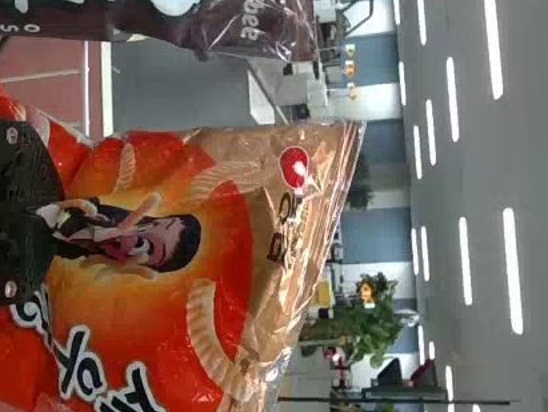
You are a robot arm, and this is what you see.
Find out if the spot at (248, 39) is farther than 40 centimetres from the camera No.
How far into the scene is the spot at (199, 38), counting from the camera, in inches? It's 9.0 inches away.
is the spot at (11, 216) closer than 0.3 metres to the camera Yes.
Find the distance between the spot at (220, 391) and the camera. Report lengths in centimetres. 15.3 centimetres from the camera.
